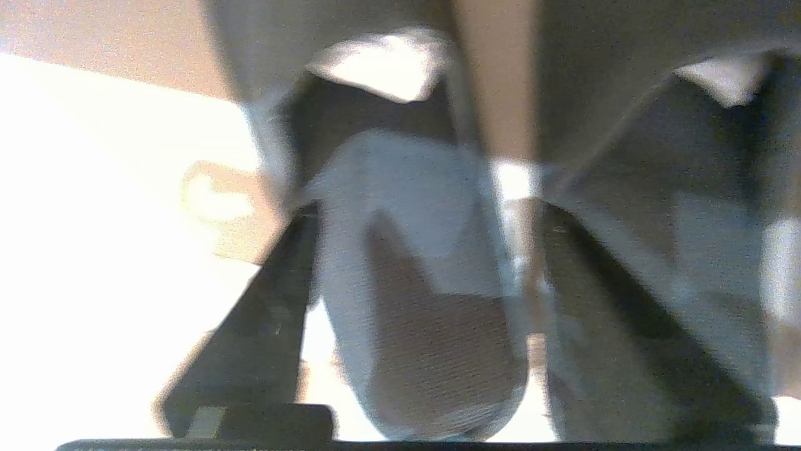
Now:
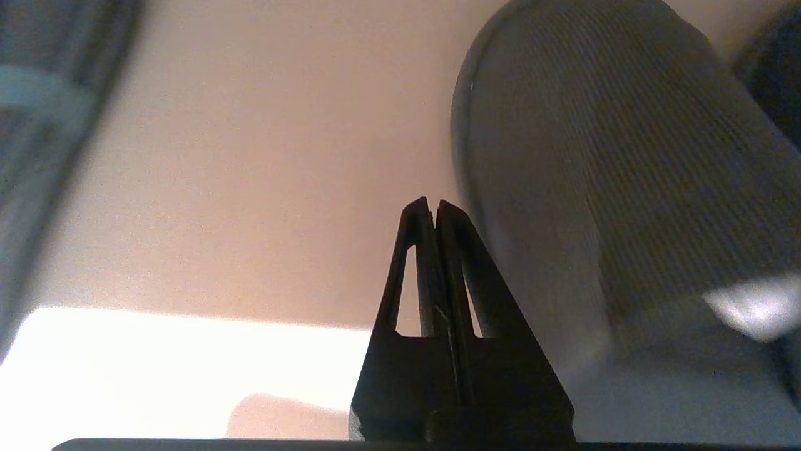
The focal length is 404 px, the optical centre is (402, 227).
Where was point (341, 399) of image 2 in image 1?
[155, 124]
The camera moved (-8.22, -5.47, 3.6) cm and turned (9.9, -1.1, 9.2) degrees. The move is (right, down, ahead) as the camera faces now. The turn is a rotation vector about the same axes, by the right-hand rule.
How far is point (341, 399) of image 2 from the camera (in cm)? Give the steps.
Same point in image 1: (155, 124)
Lens distortion: small
Corrected for the turn = (155, 124) rotated by (-9.9, 1.1, -9.2) degrees = (163, 235)
Parallax in x = 163 - 341 = -178 px
Pixels from centre = 163 - 402 = -239 px
Depth = (focal length × move right - pixels from centre × move ahead) / parallax = (404 × (-8.22) - (-239) × 3.6) / (-178) = (-3320.88 - (-860.4)) / (-178) = -2460.48 / (-178) = 13.8 cm
